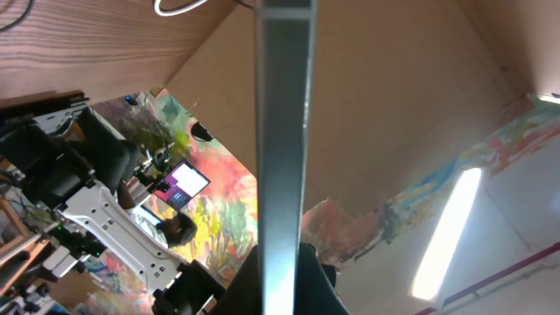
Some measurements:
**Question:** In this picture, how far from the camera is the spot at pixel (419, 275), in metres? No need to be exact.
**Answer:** About 1.86 metres

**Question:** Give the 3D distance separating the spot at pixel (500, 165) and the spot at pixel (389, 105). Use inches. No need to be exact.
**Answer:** About 83 inches

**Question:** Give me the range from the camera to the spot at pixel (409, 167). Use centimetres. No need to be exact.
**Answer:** About 90 centimetres

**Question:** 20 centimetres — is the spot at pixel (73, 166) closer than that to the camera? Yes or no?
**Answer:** No

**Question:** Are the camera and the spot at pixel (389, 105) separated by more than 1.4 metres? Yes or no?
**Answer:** No

